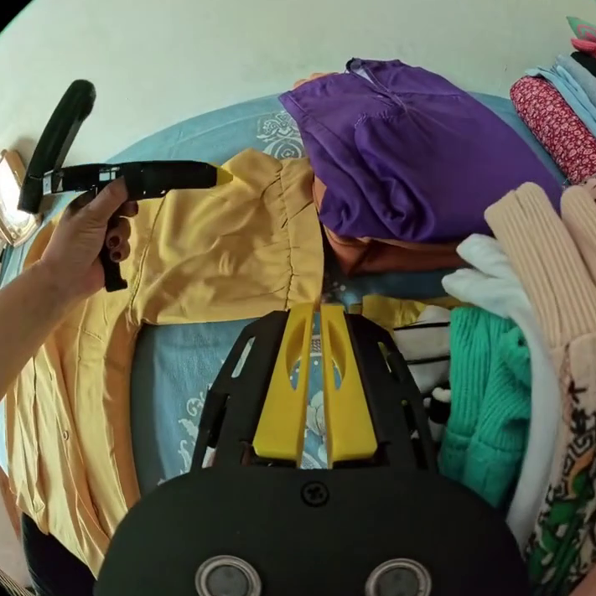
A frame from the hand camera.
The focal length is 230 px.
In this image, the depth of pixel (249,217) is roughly 11.1 inches.
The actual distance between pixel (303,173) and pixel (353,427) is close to 10.9 inches.
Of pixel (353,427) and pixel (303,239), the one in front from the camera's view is pixel (353,427).
